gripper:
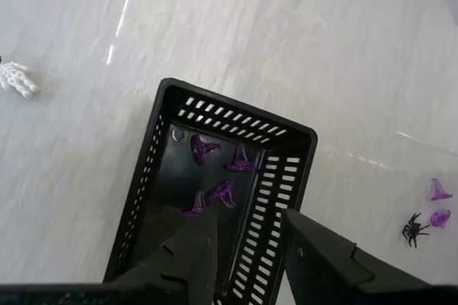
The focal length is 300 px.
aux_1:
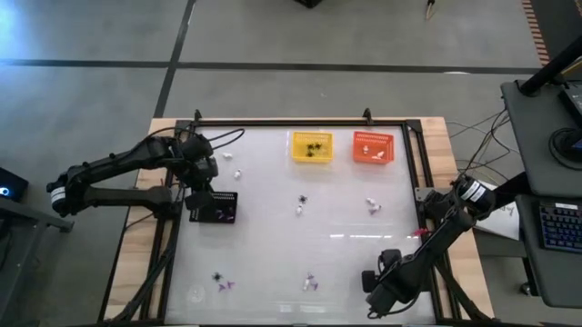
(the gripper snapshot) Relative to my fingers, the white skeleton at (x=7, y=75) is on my left.
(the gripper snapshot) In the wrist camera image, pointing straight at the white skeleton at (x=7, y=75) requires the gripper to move up.
